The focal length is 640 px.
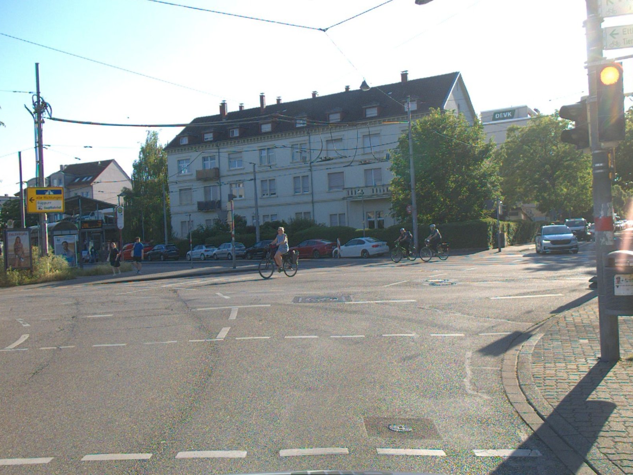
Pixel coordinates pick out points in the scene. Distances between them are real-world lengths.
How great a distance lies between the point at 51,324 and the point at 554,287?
35.8 feet

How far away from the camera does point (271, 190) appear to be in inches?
2935

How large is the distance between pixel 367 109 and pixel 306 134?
767 cm

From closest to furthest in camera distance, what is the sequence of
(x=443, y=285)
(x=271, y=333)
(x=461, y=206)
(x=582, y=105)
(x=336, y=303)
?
(x=582, y=105) < (x=271, y=333) < (x=336, y=303) < (x=443, y=285) < (x=461, y=206)

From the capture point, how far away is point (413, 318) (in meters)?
10.9

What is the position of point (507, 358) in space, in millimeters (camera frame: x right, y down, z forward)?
(2270, 1371, 7635)

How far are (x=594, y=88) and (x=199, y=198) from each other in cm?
7442

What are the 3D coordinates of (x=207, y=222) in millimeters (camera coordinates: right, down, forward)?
(-13553, -1819, 79032)

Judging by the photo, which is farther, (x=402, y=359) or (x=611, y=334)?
(x=611, y=334)

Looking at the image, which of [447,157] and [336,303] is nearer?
[336,303]

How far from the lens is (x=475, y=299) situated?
525 inches

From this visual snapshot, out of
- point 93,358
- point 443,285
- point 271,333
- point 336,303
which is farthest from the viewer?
point 443,285

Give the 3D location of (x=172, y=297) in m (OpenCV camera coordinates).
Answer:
(-3.54, 1.41, 15.66)

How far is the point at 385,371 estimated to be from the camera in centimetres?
701

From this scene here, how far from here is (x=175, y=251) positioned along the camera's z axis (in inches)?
2578

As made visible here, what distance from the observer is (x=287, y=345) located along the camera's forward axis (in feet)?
28.0

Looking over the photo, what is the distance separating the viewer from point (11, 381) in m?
7.13

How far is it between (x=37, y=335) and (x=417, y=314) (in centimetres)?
648

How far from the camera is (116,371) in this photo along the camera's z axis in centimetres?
745

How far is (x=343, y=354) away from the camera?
796 cm

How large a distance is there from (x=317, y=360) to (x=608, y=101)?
4.24 m

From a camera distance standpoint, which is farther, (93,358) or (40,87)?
(40,87)

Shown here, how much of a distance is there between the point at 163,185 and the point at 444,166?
34818 millimetres
